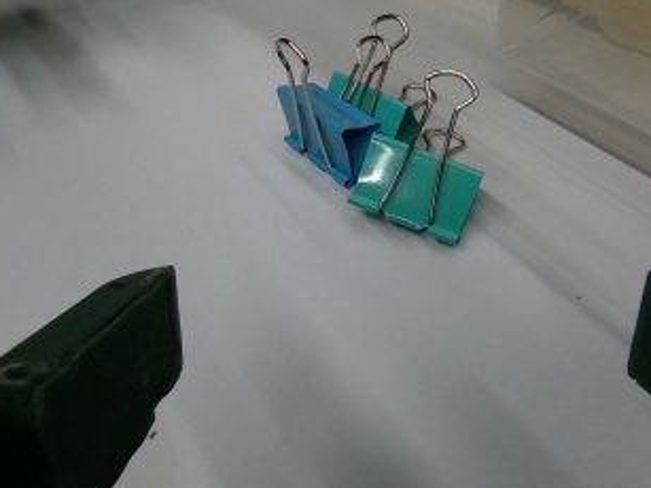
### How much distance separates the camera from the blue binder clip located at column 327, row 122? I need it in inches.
6.8 inches

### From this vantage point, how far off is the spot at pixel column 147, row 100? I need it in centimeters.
24.9 centimeters

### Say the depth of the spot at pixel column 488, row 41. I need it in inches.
9.1 inches

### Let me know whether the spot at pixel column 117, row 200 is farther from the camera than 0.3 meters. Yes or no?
no

